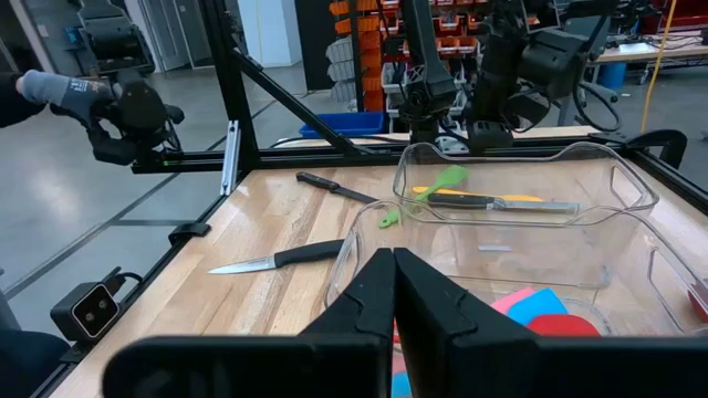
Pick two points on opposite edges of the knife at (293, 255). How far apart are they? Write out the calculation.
True size: about 18.2 cm
Edges: (209, 271), (341, 247)
Size in pixels = sqrt((341 - 209)^2 + (271 - 247)^2) = 134 px
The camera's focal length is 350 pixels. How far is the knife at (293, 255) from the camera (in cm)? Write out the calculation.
Distance from the camera = focal length * true size / size in pixels = 350 * 18.2 / 134 = 47.5 cm
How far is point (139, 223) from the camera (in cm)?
242.2
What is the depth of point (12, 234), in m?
2.431
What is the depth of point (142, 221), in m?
2.455
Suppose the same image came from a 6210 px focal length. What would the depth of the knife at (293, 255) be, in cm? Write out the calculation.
Distance from the camera = focal length * true size / size in pixels = 6210 * 18.2 / 134 = 843.4 cm
